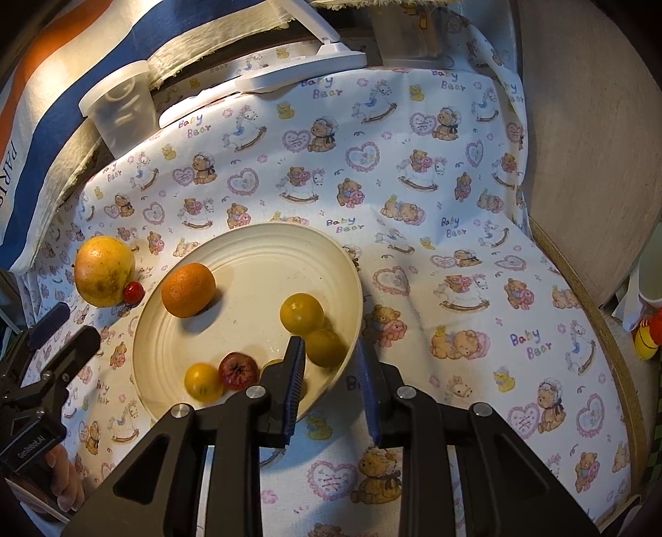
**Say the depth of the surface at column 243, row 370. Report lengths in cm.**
approx. 14.2 cm

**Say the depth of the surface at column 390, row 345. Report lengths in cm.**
approx. 16.1 cm

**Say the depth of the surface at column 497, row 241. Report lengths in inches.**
approx. 9.6 in

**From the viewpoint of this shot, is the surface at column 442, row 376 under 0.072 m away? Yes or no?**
no

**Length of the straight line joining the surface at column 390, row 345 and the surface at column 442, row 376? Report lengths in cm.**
approx. 4.2 cm

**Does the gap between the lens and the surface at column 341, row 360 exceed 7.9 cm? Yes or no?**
yes

